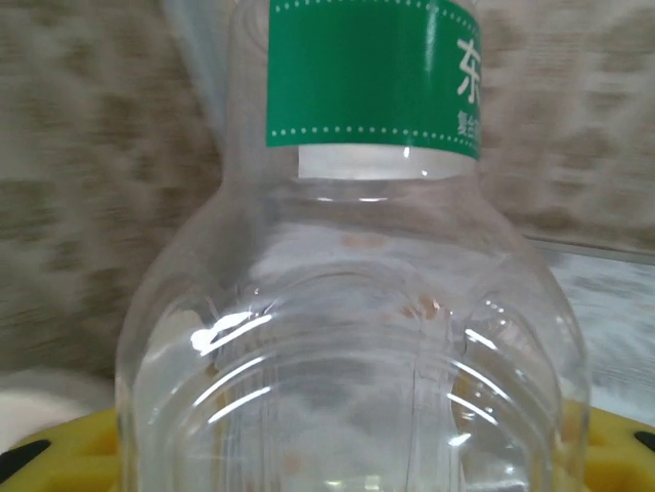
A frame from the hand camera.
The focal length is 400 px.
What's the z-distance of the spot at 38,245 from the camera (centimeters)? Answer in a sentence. From the viewpoint of this photo, the spot at 38,245 is 37.8 centimeters away.
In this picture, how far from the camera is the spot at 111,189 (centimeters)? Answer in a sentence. In this image, the depth of the spot at 111,189 is roughly 44.8 centimeters.
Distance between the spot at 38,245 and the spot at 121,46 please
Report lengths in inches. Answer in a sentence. The spot at 121,46 lies at a distance from the spot at 38,245 of about 9.0 inches.
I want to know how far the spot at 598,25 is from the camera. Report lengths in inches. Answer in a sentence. Seen from the camera, the spot at 598,25 lies at a depth of 16.0 inches.
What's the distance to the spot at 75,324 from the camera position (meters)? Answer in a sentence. The spot at 75,324 has a depth from the camera of 0.431 meters.
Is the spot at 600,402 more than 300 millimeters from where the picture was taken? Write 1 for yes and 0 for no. 1
